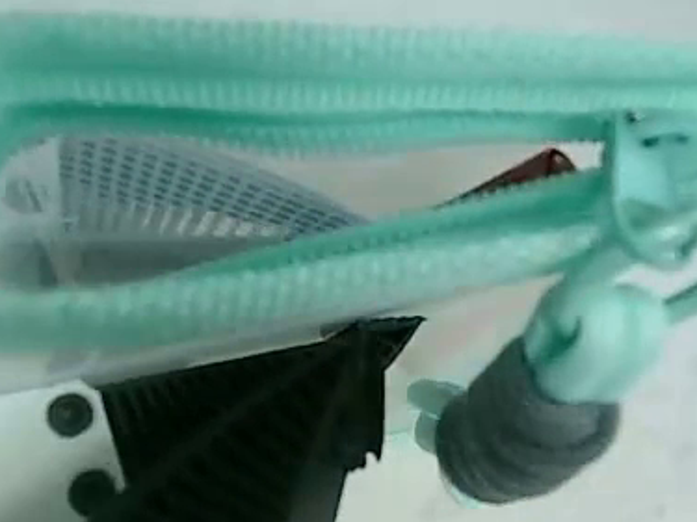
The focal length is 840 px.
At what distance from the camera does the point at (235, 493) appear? about 10.0cm
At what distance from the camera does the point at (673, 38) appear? about 38.2cm
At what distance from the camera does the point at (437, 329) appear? about 30.6cm
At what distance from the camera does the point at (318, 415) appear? about 11.5cm
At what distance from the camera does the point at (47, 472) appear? about 11.1cm
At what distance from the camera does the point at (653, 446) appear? about 29.6cm
